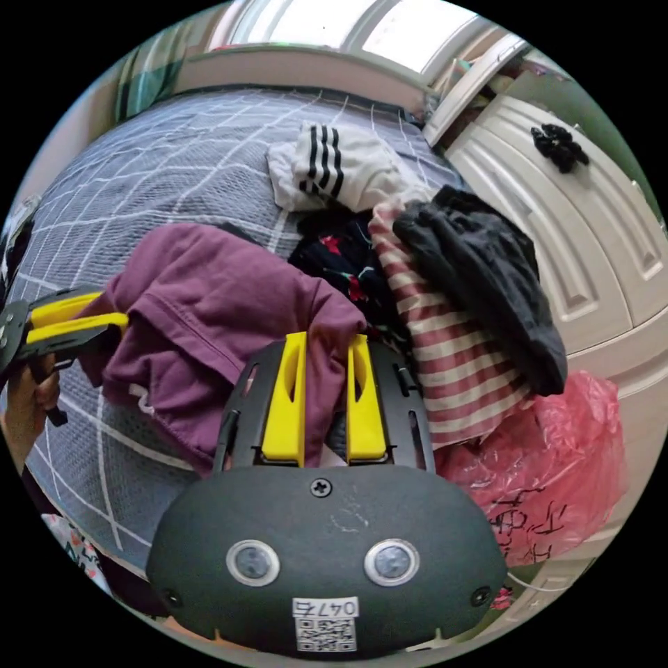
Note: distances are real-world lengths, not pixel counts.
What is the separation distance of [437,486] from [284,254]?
0.835ft

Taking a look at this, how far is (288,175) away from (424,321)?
29.4 cm

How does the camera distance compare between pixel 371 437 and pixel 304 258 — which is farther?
pixel 304 258

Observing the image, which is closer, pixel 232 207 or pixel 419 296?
pixel 419 296

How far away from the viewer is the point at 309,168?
18.9cm

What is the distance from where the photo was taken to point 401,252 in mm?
177

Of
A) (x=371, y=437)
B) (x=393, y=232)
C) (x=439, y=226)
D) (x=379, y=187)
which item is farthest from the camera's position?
(x=379, y=187)

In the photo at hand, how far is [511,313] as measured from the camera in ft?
0.412

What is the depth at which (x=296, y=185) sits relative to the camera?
0.229 m

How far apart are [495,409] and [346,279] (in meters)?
0.205

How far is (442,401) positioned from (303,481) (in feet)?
0.526

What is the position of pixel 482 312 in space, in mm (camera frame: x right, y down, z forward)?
(131, -22, 145)

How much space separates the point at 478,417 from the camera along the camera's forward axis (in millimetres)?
152

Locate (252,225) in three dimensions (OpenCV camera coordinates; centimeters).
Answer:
(-11.3, -14.9, 22.4)

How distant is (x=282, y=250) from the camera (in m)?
0.228

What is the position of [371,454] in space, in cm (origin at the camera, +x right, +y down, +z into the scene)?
(1.2, 4.0, 5.9)

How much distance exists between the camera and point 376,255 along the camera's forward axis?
0.194 metres

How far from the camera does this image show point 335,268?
19.6 cm

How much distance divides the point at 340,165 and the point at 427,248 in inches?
6.68

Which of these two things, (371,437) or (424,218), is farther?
(424,218)

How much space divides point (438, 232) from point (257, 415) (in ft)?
0.643

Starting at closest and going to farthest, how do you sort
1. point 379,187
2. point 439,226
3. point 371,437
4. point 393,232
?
point 371,437, point 439,226, point 393,232, point 379,187

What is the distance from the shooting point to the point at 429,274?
0.546ft
